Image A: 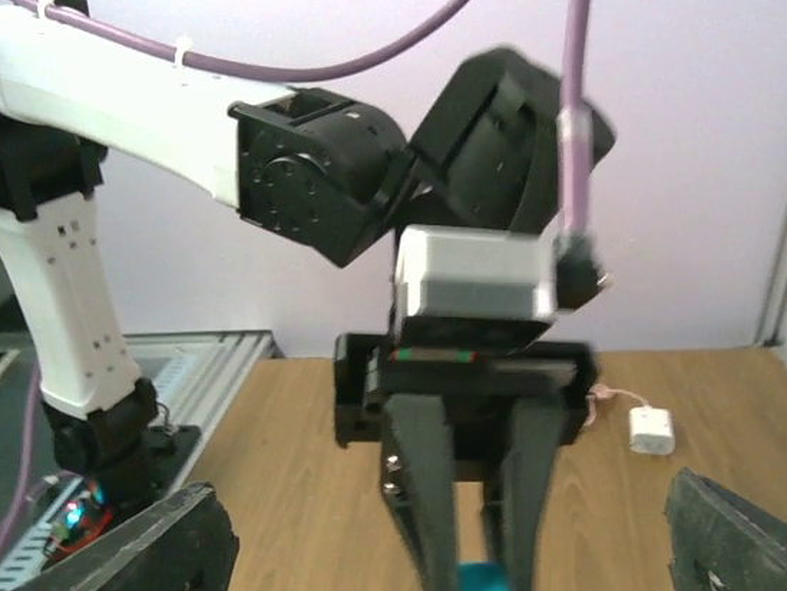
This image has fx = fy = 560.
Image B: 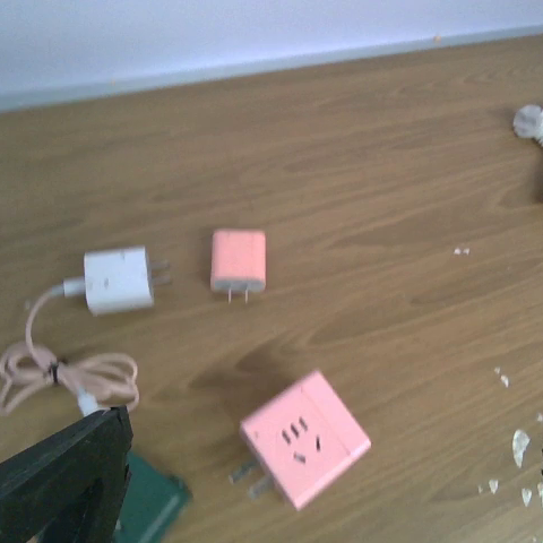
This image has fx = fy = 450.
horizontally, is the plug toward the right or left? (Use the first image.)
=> Right.
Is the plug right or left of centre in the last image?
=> Left.
